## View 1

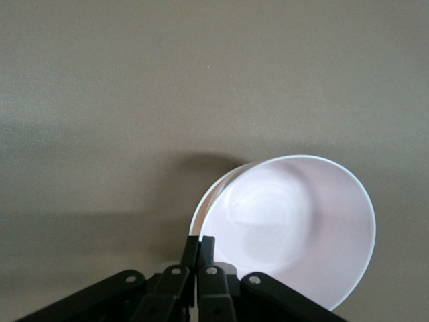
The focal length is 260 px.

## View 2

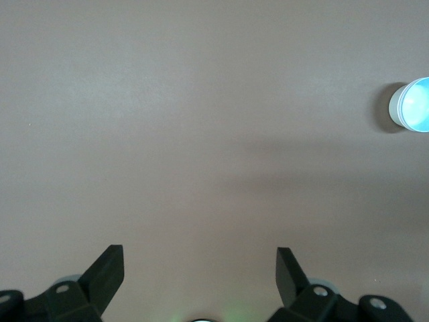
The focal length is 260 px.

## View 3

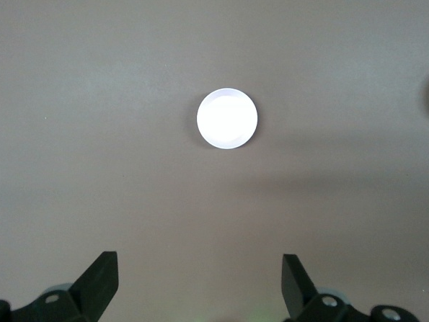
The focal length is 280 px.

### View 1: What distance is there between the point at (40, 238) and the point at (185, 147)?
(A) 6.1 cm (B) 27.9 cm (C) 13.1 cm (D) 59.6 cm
C

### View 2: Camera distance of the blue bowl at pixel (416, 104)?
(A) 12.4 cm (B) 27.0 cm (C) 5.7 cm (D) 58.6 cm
D

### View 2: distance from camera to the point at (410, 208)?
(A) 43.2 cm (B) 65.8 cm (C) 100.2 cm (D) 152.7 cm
B

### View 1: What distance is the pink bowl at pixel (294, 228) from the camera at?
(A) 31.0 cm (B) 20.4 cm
B

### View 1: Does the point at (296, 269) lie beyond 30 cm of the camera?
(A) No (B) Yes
A

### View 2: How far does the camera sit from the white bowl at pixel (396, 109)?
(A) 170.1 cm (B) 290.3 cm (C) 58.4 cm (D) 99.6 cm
C

